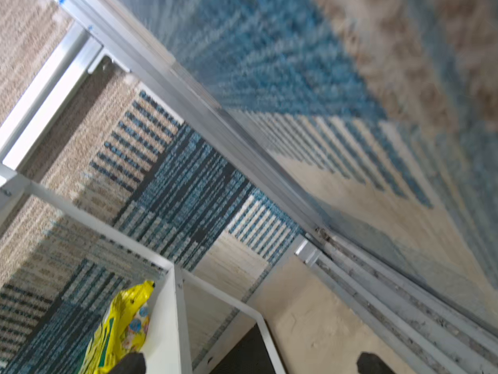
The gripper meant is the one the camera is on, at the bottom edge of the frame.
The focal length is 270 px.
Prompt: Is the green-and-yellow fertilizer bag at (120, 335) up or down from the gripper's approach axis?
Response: To aim directly at the green-and-yellow fertilizer bag at (120, 335), the end effector must shift, in its own frame, down.

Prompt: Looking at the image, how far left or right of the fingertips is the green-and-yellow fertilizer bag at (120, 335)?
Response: 13.2cm left to line up with the green-and-yellow fertilizer bag at (120, 335).

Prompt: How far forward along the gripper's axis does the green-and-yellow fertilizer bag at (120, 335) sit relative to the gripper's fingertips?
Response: 12.8cm more.

